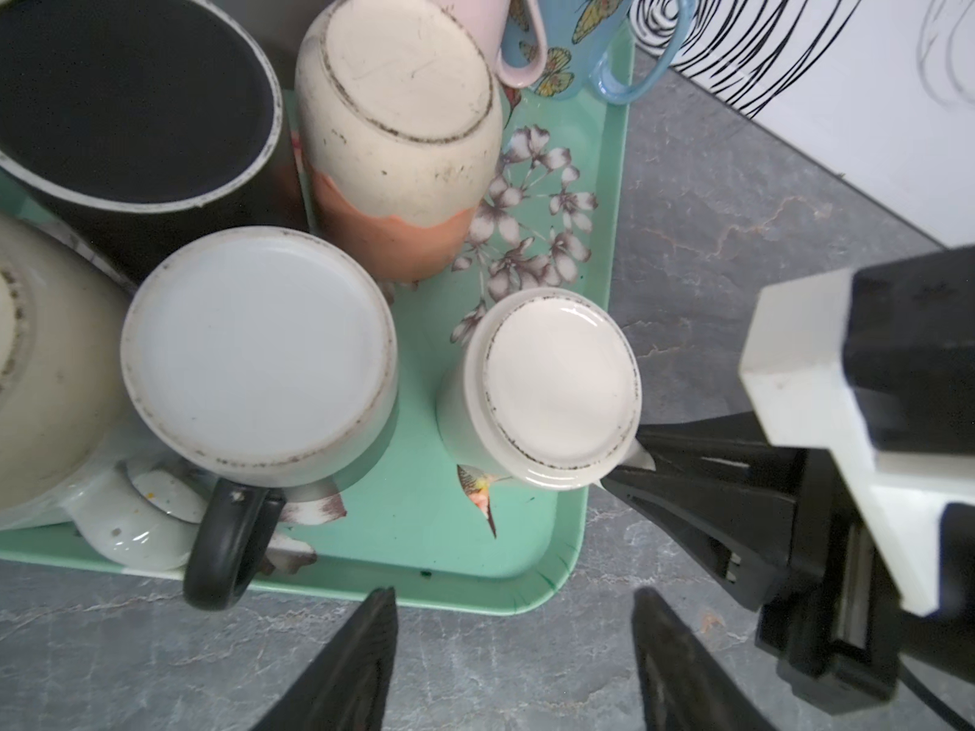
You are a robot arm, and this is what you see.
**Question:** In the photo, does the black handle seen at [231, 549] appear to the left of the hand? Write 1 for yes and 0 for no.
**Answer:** 1

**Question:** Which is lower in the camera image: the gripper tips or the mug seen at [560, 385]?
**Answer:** the gripper tips

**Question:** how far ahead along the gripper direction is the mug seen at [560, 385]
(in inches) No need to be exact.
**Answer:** 3in

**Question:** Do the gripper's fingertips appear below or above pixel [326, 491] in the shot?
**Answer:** below

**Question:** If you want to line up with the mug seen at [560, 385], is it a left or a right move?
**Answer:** right

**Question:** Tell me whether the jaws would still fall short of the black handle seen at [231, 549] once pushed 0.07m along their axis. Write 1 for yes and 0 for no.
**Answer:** 0

